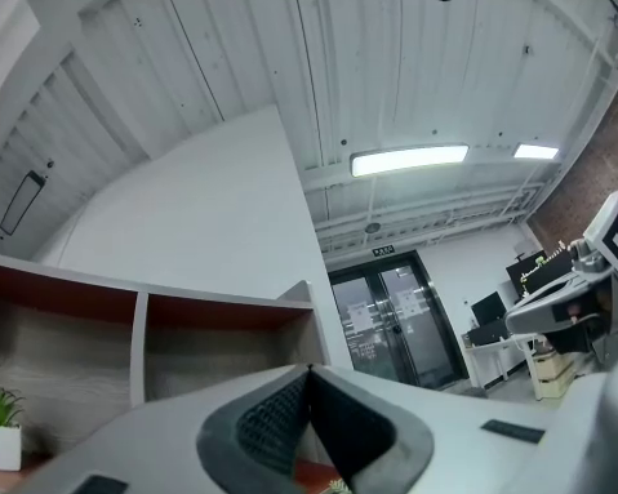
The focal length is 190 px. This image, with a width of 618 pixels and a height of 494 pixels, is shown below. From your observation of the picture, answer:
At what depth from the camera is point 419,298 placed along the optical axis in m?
2.903

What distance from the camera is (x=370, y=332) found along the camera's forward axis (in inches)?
108.94

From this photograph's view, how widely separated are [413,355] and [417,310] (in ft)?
2.366

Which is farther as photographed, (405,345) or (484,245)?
(484,245)

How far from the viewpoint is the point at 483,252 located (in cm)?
305.3

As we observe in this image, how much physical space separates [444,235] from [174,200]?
398.0 cm

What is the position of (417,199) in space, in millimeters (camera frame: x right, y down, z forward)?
(1476, -678, 2485)

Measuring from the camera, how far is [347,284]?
10.625 ft

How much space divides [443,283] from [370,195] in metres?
2.183

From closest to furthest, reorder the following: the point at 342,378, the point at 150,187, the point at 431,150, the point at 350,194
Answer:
the point at 342,378, the point at 150,187, the point at 431,150, the point at 350,194

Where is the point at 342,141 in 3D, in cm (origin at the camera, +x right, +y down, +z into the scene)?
(31.1, -98.7, 171.8)

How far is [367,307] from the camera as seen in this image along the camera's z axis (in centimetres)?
298.1

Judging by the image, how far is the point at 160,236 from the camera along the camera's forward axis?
2.285 ft

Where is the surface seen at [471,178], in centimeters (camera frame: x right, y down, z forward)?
(235.0, -105.5, 234.3)

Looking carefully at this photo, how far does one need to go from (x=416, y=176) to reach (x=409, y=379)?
2.814 metres

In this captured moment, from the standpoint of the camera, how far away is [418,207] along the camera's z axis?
2472 millimetres

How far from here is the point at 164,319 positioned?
222mm

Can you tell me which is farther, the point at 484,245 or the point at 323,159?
the point at 484,245

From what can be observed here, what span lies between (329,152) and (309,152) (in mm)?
201

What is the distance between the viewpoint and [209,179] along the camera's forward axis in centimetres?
85.2

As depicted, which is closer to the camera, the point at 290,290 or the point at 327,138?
the point at 290,290

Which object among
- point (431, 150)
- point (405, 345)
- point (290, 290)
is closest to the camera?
point (290, 290)

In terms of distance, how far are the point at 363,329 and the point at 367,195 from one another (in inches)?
77.78
